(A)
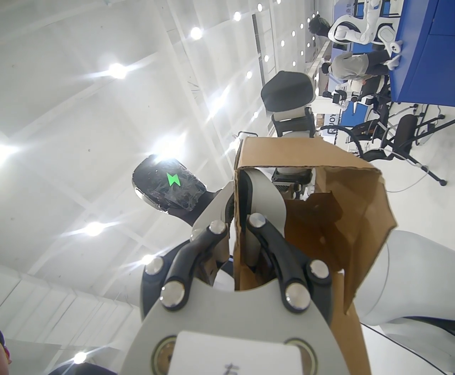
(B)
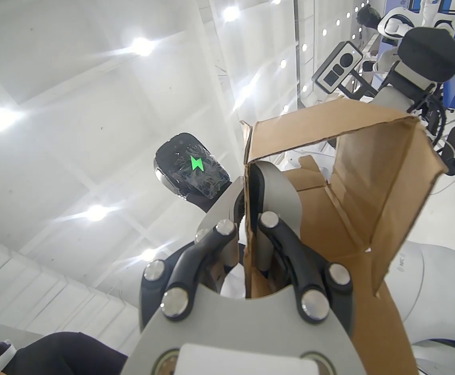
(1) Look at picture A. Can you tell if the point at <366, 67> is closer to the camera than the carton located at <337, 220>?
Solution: Nope.
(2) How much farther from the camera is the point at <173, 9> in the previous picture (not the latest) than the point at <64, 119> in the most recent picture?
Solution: 1.4 feet.
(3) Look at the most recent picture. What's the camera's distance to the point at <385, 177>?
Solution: 0.3 feet.
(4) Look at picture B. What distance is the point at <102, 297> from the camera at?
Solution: 11.8 feet.
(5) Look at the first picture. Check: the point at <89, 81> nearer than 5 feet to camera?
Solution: Nope.
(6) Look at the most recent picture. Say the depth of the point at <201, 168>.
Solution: 1.8 feet.
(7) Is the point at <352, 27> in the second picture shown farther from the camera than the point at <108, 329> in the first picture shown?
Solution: Yep.
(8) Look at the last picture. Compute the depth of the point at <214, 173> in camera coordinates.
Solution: 1.8 feet.
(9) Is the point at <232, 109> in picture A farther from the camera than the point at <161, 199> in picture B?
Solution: Yep.
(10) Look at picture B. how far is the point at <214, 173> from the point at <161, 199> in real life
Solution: 11.2 feet.
